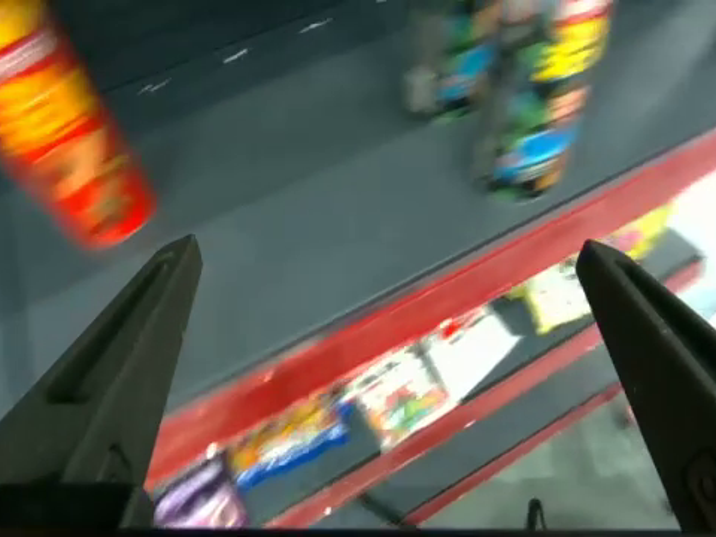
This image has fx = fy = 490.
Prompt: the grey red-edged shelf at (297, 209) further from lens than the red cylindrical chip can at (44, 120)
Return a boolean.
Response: True

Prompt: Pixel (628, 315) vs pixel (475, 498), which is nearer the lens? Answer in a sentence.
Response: Pixel (628, 315) is closer to the camera.

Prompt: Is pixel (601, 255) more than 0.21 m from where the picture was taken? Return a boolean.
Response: False

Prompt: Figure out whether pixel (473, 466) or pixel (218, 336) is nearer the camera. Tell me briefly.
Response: pixel (218, 336)

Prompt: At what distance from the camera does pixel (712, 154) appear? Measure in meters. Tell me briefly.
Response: Estimated at 0.434 m.

